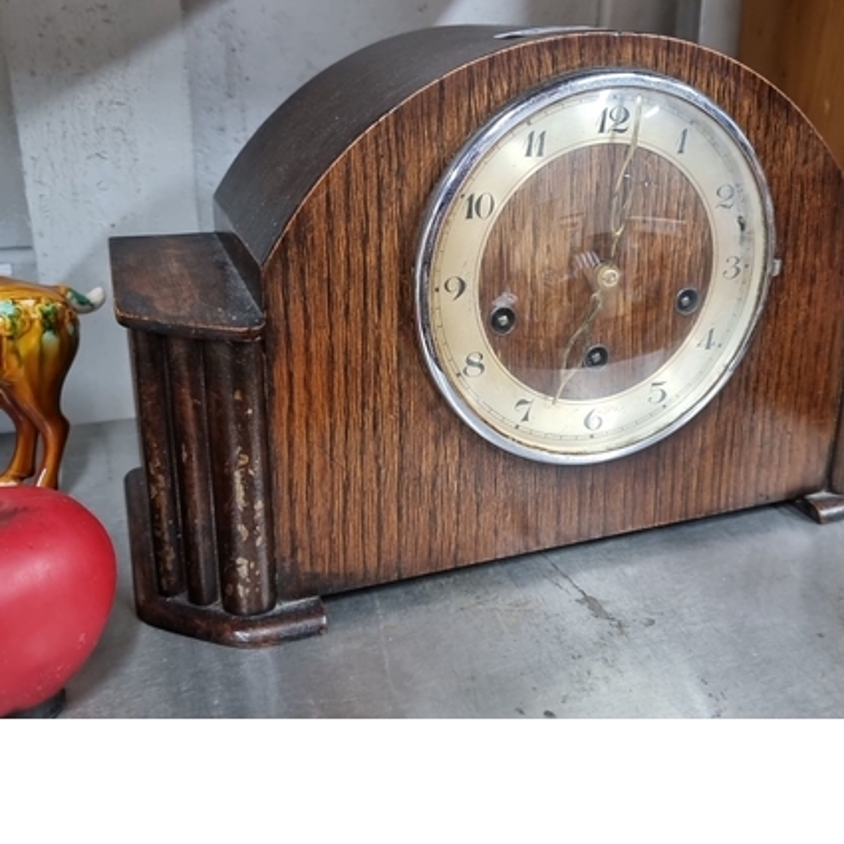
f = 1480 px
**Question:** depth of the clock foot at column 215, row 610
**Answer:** 599 mm

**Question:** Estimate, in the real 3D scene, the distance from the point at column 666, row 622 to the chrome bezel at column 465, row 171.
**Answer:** 205 mm

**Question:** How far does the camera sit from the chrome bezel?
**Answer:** 571 mm

